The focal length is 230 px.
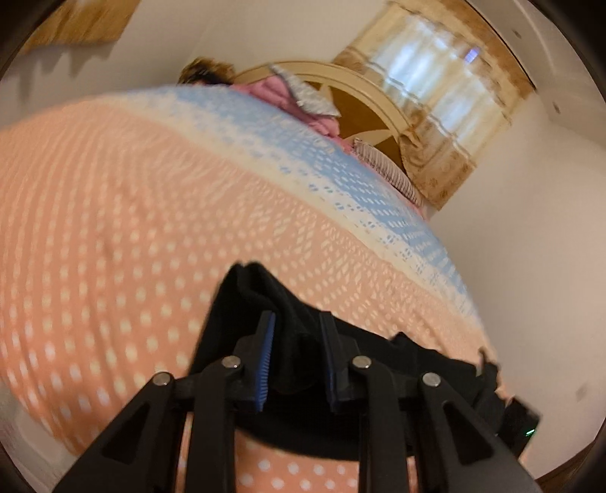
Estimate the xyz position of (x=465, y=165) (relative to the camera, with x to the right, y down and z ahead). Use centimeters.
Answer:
(149.8, -83.4, 152.9)

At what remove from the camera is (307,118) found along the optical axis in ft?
3.764

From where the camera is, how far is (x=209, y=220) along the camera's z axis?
253 millimetres

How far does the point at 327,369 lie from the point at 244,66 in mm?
1997

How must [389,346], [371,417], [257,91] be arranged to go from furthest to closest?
[257,91] > [389,346] > [371,417]

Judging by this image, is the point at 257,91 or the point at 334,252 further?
the point at 257,91

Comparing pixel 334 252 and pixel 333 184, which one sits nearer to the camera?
pixel 334 252

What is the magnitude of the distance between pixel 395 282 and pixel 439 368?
198mm

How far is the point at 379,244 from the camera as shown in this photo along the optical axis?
514 mm

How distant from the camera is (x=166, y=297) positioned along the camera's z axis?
6.57 inches

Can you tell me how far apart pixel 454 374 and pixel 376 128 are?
175.9 cm

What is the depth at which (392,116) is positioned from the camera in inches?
56.41

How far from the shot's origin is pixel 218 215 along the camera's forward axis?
0.881ft

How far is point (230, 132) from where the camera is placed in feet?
1.562

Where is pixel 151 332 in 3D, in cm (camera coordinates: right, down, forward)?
(-10.8, 5.4, 14.2)

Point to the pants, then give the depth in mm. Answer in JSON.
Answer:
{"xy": [266, 296], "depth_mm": 155}

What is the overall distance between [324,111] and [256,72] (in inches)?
30.02

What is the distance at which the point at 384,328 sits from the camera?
306 millimetres
